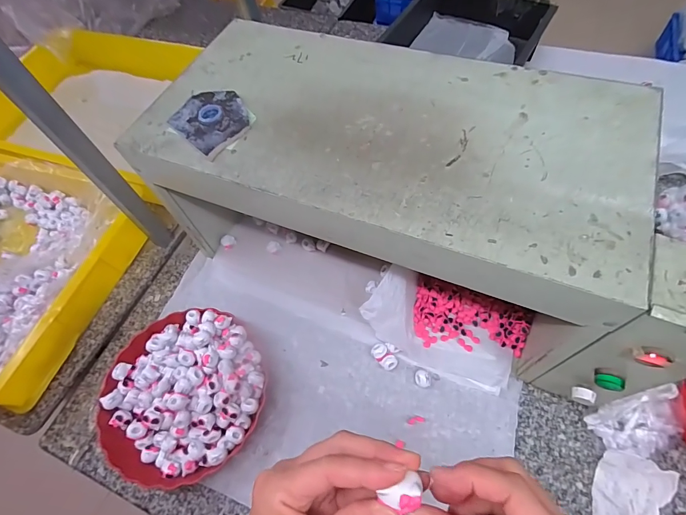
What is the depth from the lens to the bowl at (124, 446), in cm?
54.3
